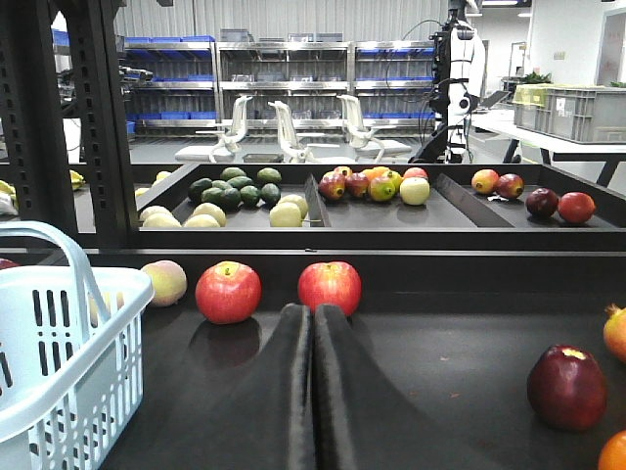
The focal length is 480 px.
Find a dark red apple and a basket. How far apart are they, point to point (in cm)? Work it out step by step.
Dark red apple: pixel (565, 386), depth ≈ 49.7 cm
Basket: pixel (70, 337), depth ≈ 57.7 cm
Difference across the image ≈ 54.4 cm
Depth difference = 57.7 - 49.7 = 8.0 cm
Total distance = sqrt(difference across the image^2 + depth difference^2) = sqrt(54.4^2 + 8.0^2) = 55.0 cm
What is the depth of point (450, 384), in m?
0.605
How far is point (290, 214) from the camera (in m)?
1.091
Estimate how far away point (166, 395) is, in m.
0.588
